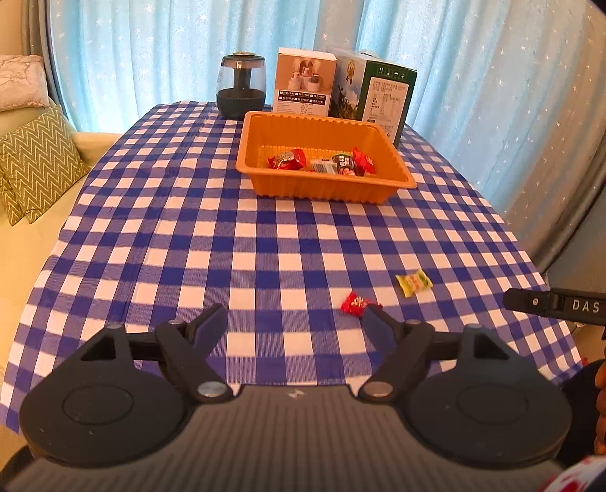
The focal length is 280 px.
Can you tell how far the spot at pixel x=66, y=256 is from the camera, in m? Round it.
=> It's roughly 0.29 meters from the lens.
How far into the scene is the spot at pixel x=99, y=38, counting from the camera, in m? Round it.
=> Approximately 0.73 meters.
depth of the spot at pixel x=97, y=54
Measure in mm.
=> Roughly 787 millimeters.
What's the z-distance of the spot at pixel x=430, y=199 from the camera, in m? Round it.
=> Approximately 0.50 meters.
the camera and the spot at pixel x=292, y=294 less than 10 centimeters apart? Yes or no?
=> No.
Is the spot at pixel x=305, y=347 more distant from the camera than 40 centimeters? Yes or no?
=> No.
